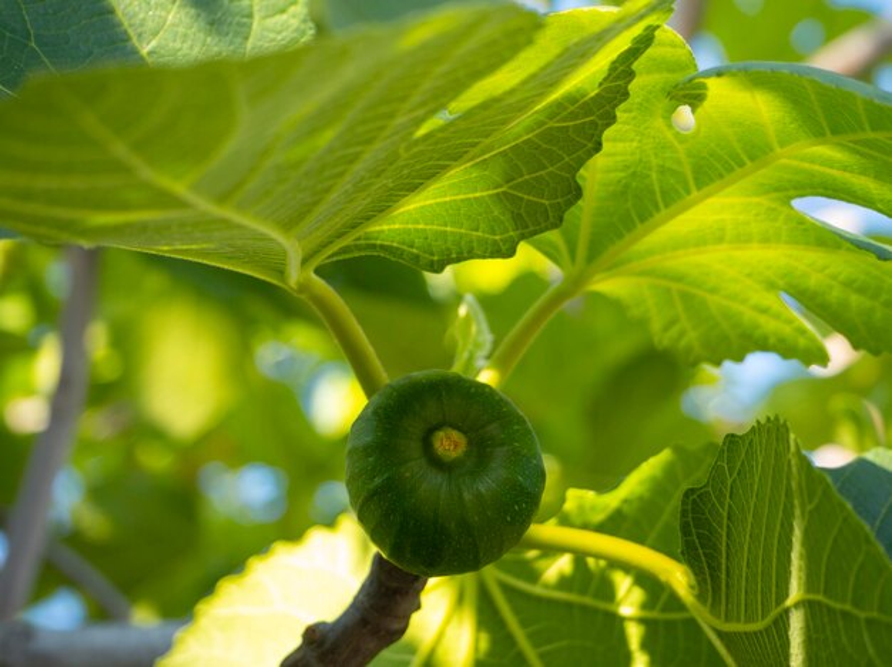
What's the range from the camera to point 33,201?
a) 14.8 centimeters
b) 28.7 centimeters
b) 28.7 centimeters

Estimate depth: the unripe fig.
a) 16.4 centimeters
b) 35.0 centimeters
b) 35.0 centimeters

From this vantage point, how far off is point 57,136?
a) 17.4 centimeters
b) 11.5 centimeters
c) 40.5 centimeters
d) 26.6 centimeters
d) 26.6 centimeters

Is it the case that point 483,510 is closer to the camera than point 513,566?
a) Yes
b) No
a) Yes

